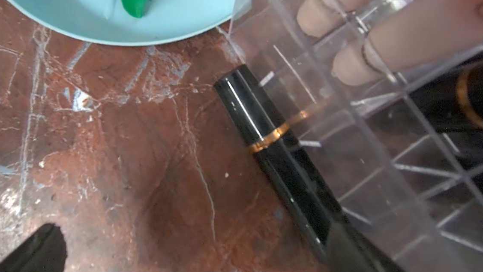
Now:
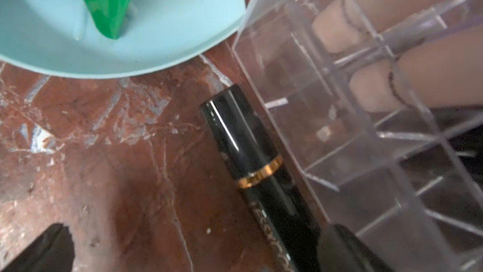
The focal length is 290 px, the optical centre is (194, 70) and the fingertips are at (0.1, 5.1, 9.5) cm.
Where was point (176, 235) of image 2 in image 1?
[198, 179]
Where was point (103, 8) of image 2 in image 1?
out of view
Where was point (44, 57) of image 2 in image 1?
[83, 30]
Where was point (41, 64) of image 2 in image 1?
[81, 34]
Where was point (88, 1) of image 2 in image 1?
out of view
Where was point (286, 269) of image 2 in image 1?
[295, 214]
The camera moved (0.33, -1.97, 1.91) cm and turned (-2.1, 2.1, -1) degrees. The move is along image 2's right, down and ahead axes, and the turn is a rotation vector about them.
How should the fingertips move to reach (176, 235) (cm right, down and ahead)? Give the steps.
Match in image 1: (198, 179)
Lens distortion: small
Without the rotation = (198, 179) rotated by (2.1, -2.1, 1) degrees = (186, 167)
Parallax in y = 167 - 235 = -68 px
Pixels from centre = 167 - 70 = 97 px
Depth = (focal length · move down - pixels from centre · move ahead) / parallax = (290 · (-1.97) - 97 · 1.91) / (-68) = (-571.3 - 185.27) / (-68) = -756.57 / (-68) = 11.1 cm
Right of the camera ≈ -0.7 cm
Down from the camera ≈ 5.9 cm
Offset = (right, down, depth) - fingertips = (-0.7, 5.9, 11.1) - (0.1, 5.1, 9.5) = (-0.8, 0.8, 1.6) cm
Would the fingertips close on that exact spot? maybe
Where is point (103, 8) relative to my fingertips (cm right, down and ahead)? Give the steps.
Match in image 1: out of view, so can't triangulate
Estimated depth ≈ 12.1 cm
Right of the camera ≈ -3.8 cm
Down from the camera ≈ -2.4 cm
Offset = (right, down, depth) - fingertips = (-3.8, -2.4, 12.1) - (0.1, 5.1, 9.5) = (-3.9, -7.5, 2.6) cm
Would the fingertips close on that exact spot? no
